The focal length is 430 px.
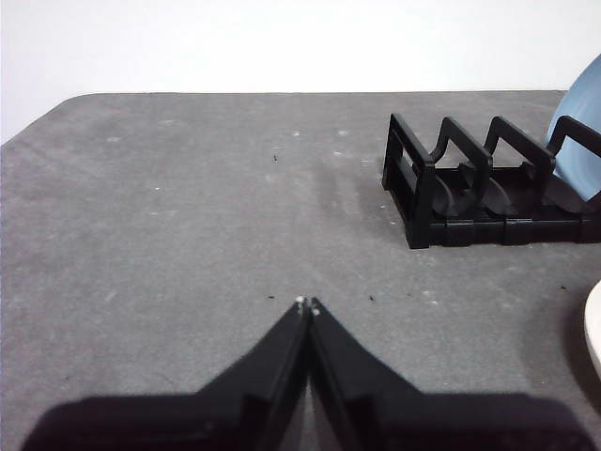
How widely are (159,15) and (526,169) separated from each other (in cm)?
58.3

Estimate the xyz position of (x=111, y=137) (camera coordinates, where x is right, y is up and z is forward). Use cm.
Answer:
(-25.5, 11.5, 55.6)

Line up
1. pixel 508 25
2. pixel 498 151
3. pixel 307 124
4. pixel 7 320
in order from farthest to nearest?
pixel 508 25, pixel 307 124, pixel 498 151, pixel 7 320

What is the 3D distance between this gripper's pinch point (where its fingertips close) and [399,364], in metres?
0.15

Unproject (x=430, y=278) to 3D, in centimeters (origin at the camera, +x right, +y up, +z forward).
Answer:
(9.5, -4.1, 33.2)

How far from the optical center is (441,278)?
33.2 cm

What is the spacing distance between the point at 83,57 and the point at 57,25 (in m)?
0.06

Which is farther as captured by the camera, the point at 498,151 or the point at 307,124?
the point at 307,124

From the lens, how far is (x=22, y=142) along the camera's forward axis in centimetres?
54.0

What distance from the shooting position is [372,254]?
1.168 ft

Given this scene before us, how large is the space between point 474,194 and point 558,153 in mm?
145

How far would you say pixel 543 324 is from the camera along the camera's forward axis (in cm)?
29.3

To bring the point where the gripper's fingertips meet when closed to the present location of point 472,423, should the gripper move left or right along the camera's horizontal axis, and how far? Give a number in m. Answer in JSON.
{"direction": "right", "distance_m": 0.020}

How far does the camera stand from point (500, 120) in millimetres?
411

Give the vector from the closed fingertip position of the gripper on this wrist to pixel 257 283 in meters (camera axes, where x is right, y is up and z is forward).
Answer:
(-0.038, -0.016, 0.189)

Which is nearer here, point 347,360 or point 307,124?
point 347,360

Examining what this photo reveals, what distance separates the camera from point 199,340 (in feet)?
0.90

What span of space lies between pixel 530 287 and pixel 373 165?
0.23 m

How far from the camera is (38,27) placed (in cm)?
66.8

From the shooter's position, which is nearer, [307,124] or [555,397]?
[555,397]

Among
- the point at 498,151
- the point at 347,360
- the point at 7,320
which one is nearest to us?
the point at 347,360

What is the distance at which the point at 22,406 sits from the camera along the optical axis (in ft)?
0.77

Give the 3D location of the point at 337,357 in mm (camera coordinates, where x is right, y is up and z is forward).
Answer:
(6, -28, 92)

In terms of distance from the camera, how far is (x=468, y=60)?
74.4cm

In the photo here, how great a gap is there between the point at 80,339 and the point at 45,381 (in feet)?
0.10

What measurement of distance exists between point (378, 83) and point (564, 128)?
1.283ft

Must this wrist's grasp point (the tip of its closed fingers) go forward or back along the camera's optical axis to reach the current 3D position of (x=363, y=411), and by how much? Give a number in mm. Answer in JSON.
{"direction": "back", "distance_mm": 73}
